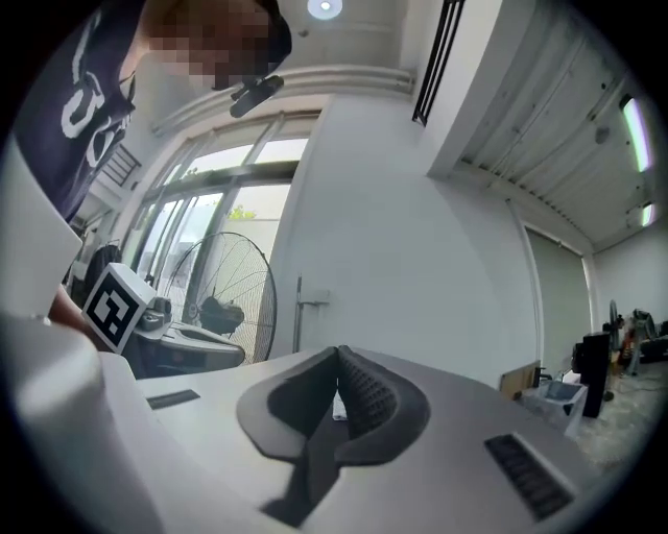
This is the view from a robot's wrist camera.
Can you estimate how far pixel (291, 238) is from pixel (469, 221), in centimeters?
I get 153.3 centimeters.
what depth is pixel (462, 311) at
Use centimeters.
Estimated at 93.7 centimeters.
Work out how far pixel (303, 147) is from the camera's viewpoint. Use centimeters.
186.2 centimeters.
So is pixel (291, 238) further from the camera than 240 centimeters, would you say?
No.
